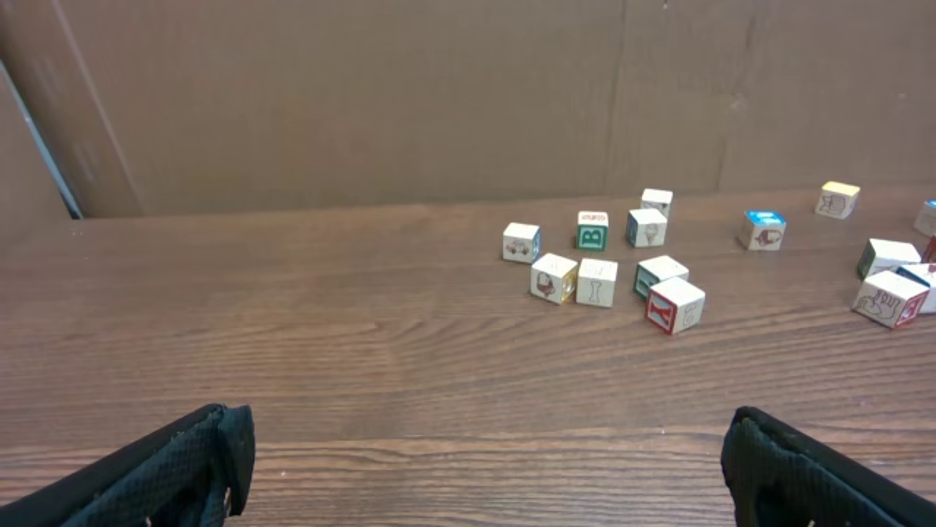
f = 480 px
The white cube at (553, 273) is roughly 39mm across.
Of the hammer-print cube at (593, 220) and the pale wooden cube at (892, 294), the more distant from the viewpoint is the hammer-print cube.
